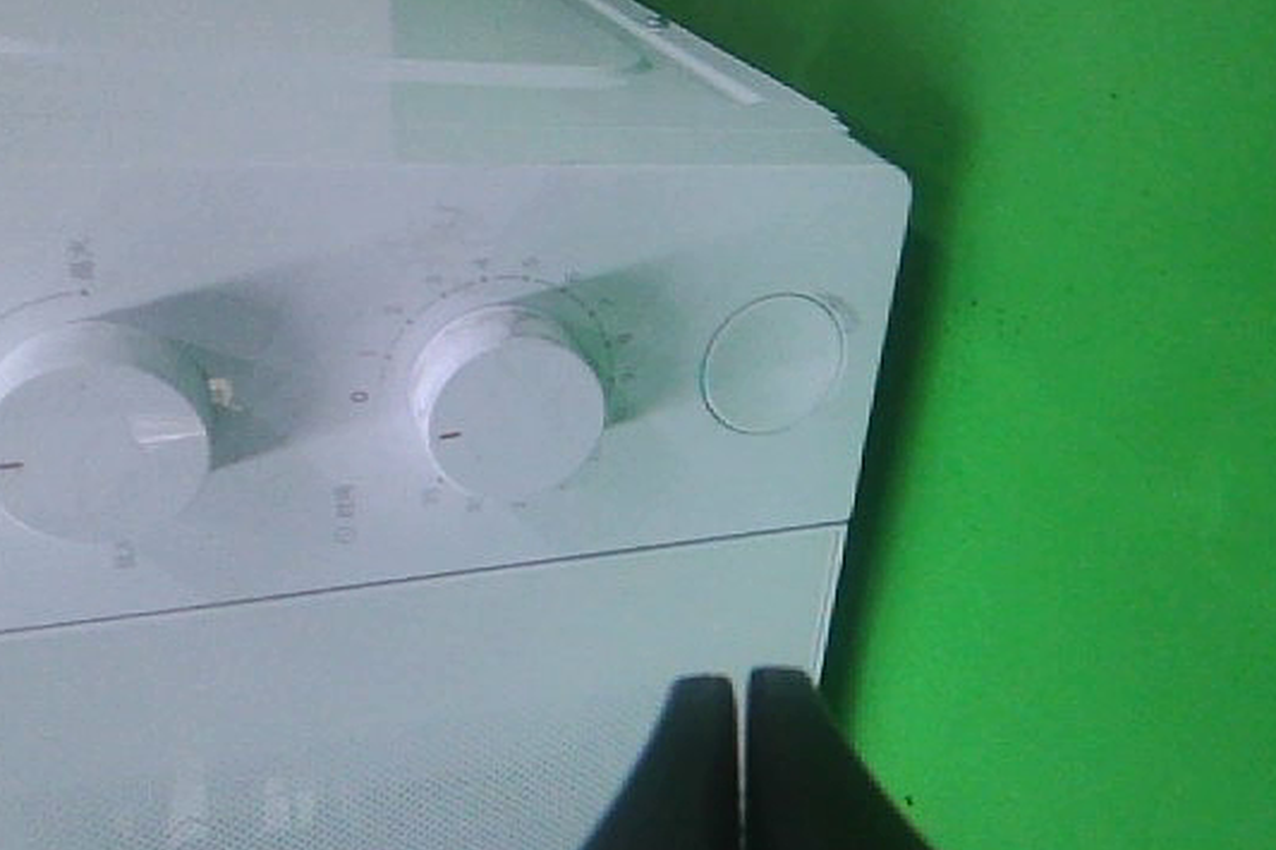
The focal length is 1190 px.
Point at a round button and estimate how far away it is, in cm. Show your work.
Pixel: (776, 365)
Edge pixels: (717, 418), (827, 308)
Size in pixels = √((827 − 717)² + (418 − 308)²) = 156 px
Actual size ≈ 3.5 cm
Depth = focal length × actual size ÷ size in pixels = 1190 × 3.5 ÷ 156 = 26.7 cm
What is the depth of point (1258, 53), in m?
0.198
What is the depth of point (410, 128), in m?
0.241
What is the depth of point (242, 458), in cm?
23.6
